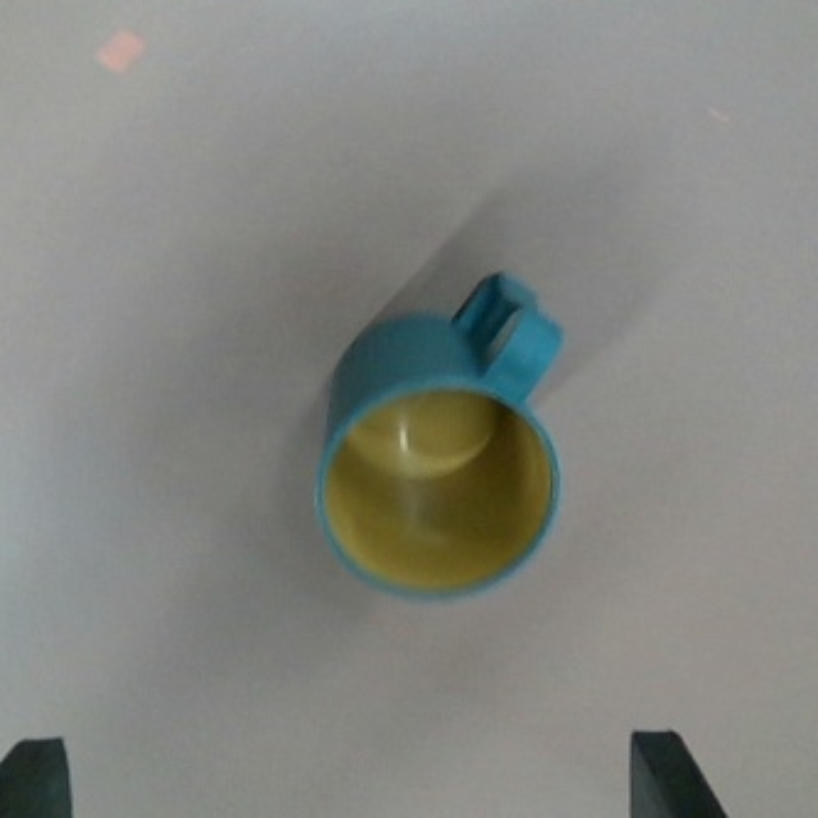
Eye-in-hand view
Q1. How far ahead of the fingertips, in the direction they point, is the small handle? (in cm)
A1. 17.4 cm.

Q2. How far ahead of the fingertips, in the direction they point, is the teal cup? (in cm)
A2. 25.0 cm.

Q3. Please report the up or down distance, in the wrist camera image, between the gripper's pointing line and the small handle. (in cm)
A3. Up: 6.2 cm.

